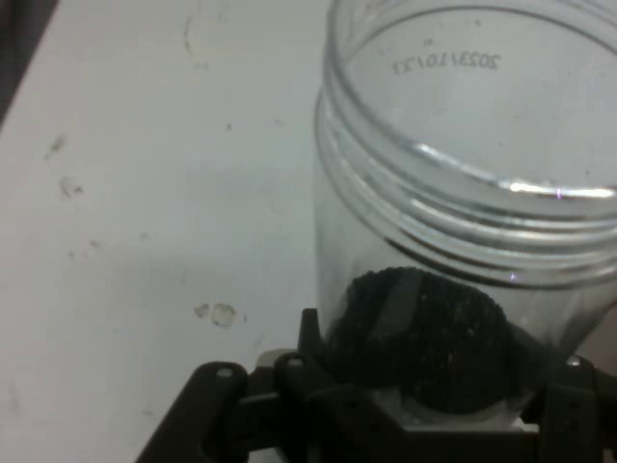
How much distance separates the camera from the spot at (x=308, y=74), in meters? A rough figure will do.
About 0.38 m.
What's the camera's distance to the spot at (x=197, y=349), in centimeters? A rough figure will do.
About 28 cm.
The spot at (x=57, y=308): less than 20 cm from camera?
No.
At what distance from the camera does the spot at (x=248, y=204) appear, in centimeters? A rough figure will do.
About 33 cm.
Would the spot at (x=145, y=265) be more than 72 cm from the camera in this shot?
No.
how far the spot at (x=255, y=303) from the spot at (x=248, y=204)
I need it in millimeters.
About 62 mm.
